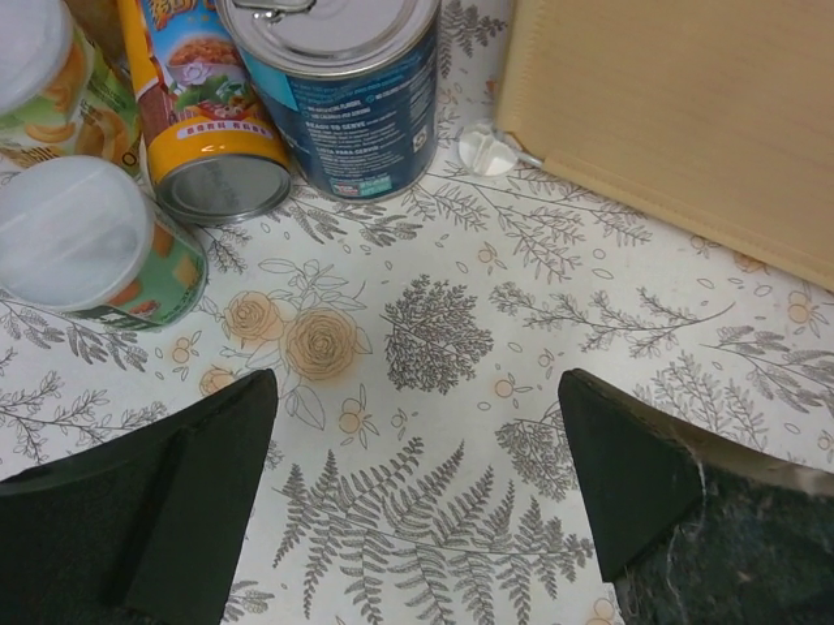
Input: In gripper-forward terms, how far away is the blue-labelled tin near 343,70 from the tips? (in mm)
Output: Still 102mm.
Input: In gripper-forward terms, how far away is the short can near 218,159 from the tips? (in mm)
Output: Still 115mm.
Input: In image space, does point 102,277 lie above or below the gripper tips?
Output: In the 2D image, point 102,277 is above the gripper tips.
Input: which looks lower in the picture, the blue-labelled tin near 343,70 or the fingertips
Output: In the picture, the fingertips appear lower than the blue-labelled tin near 343,70.
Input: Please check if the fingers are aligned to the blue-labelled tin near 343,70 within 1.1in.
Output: No.
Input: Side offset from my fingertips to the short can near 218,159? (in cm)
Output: Should be 8.9cm left.
